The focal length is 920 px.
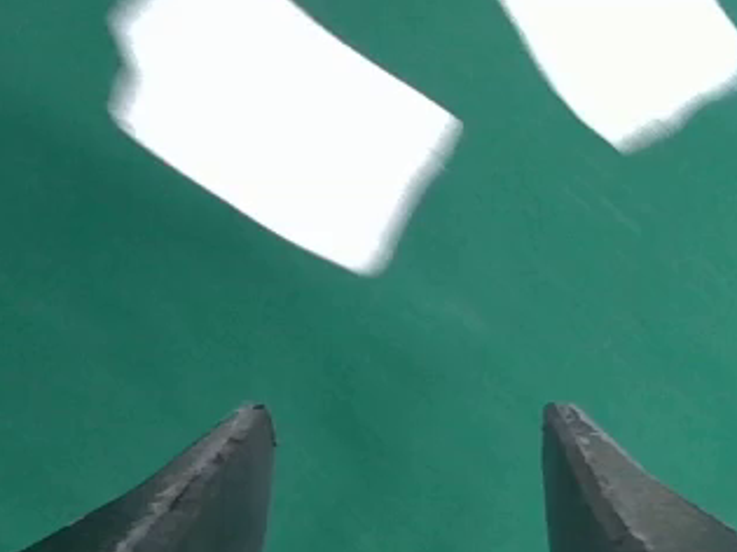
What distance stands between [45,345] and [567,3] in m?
0.154

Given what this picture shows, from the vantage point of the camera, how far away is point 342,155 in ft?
0.747

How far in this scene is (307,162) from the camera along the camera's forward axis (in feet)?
0.741

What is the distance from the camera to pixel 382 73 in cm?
22.5

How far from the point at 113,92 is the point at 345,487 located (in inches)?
4.58

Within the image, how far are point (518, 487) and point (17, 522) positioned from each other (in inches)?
5.16

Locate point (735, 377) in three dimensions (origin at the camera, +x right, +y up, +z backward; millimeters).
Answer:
(113, -31, -271)

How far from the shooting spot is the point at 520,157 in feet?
0.783

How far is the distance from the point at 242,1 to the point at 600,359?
0.137 m

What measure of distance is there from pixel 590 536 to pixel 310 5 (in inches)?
6.12

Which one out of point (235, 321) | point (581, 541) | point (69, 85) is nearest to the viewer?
point (581, 541)

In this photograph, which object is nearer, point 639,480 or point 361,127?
point 639,480

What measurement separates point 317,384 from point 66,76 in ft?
0.312

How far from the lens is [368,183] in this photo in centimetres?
23.1

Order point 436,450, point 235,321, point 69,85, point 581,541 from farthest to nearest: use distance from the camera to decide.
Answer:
point 436,450 → point 235,321 → point 69,85 → point 581,541

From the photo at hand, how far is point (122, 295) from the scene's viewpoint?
0.223 m

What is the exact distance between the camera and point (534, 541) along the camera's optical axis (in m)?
0.265

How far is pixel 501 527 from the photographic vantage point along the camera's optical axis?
262mm

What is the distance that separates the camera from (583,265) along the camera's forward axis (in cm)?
25.0

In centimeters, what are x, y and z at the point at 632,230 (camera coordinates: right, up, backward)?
(7.5, 1.3, -25.1)

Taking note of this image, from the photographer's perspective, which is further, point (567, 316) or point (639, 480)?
point (567, 316)

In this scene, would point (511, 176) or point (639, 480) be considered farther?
point (511, 176)

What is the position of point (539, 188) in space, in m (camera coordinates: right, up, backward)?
(0.046, 0.024, -0.242)
